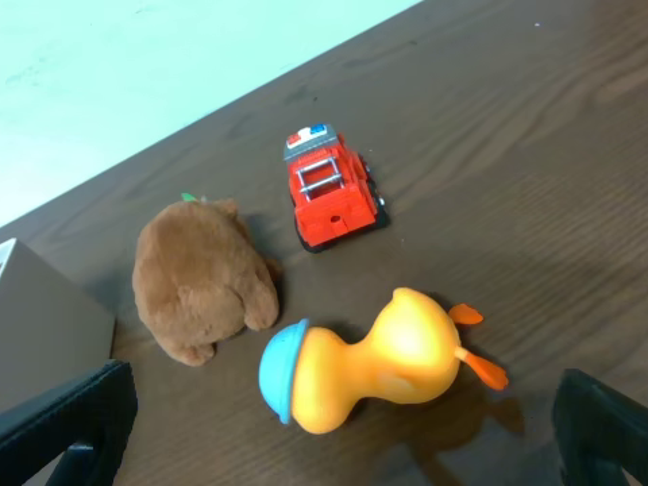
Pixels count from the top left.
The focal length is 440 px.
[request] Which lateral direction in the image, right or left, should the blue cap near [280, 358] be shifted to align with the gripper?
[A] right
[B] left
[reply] A
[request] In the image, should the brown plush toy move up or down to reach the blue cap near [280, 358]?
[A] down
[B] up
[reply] A
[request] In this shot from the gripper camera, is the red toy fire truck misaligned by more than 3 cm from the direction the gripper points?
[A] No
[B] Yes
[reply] A
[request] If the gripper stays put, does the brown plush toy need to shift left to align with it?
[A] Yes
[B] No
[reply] B
